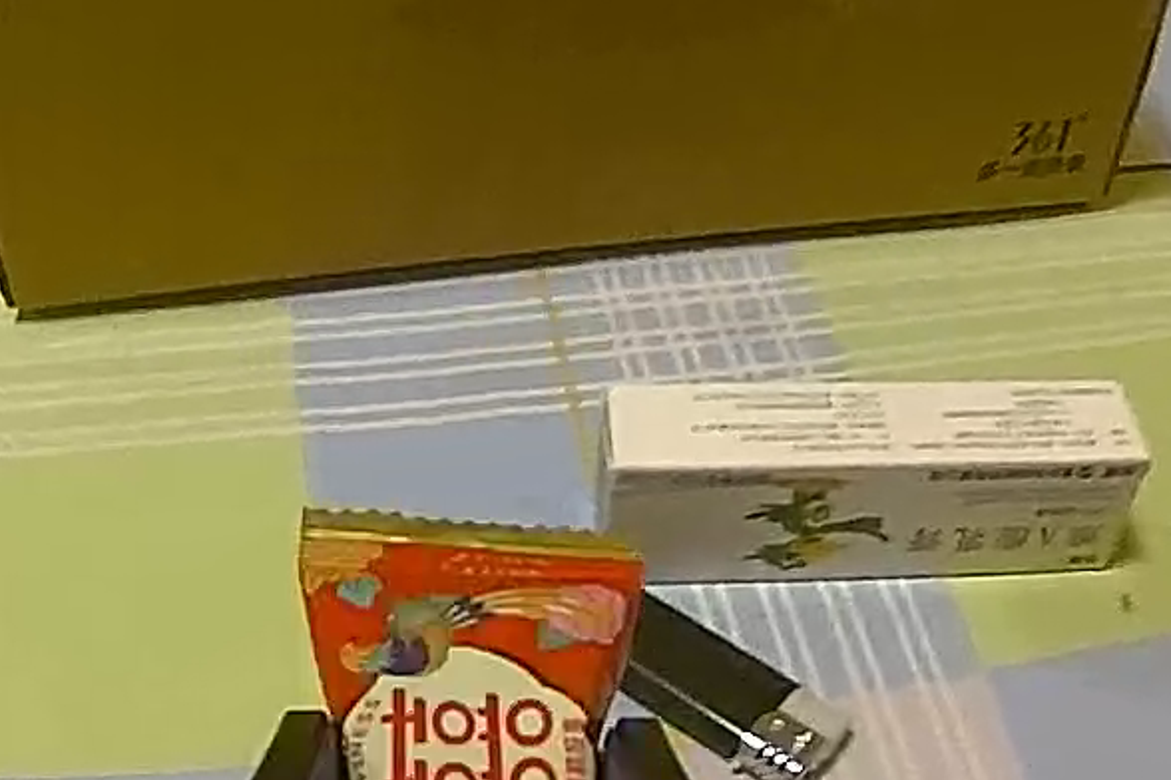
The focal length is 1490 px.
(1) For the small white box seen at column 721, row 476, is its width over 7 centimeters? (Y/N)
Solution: N.
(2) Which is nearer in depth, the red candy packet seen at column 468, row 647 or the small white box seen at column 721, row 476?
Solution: The red candy packet.
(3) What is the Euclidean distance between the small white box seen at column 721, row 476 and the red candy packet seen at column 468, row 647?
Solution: 6.5 inches.
